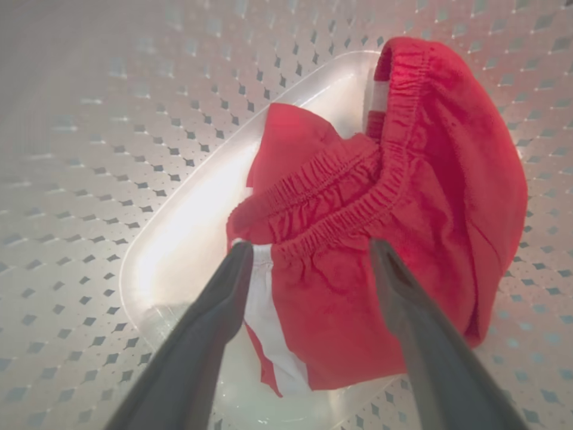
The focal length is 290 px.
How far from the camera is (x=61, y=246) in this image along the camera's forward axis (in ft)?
0.40

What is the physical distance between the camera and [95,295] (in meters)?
0.16

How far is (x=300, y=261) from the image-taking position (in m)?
0.14

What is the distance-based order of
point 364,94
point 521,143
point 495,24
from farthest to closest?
point 364,94 > point 521,143 > point 495,24

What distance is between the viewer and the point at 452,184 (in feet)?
0.42

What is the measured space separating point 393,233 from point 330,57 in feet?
0.30

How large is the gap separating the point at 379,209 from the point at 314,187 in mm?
34

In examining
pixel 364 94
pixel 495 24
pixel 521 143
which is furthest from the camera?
pixel 364 94

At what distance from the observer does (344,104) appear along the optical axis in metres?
0.17

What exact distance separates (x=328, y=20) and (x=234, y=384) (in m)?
0.21

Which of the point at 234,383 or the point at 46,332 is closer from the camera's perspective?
the point at 46,332

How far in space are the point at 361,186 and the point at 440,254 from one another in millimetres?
50

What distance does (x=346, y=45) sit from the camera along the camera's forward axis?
13.1cm

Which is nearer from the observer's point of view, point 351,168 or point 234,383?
point 351,168

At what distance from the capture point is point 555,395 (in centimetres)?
11.4

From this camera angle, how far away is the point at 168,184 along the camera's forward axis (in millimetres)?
146

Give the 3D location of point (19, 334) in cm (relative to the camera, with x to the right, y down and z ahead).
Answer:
(-10.8, 4.8, 12.4)

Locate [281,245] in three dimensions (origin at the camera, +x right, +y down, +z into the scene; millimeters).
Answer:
(-2, 15, 142)

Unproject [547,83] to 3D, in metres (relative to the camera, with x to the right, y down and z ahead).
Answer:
(0.103, -0.052, 0.101)

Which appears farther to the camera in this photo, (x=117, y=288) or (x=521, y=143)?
(x=117, y=288)

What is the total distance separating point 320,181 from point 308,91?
51 mm

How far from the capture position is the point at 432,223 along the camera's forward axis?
0.14 meters
